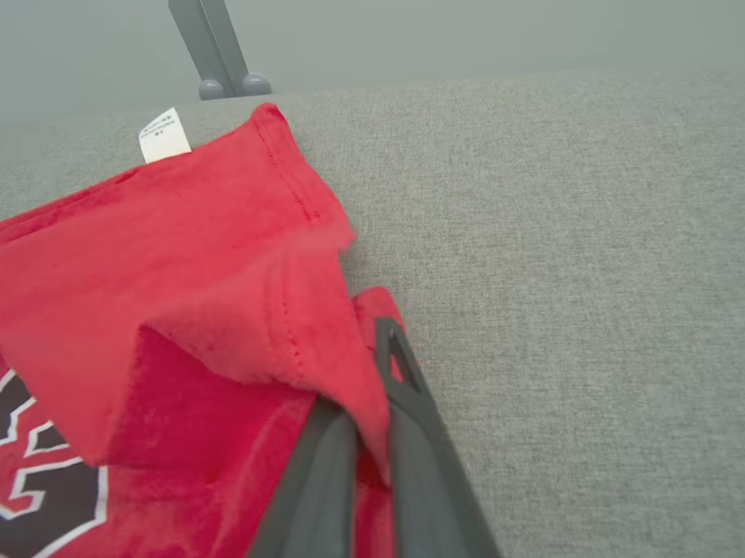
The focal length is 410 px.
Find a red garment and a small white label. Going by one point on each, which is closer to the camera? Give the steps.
Red garment: at (63, 477), depth: about 13.3 cm
Small white label: at (163, 140), depth: about 23.5 cm
Depths: 13.3 < 23.5
Closer: red garment
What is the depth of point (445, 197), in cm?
20.6
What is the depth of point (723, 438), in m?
0.13
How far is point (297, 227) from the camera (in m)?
0.19
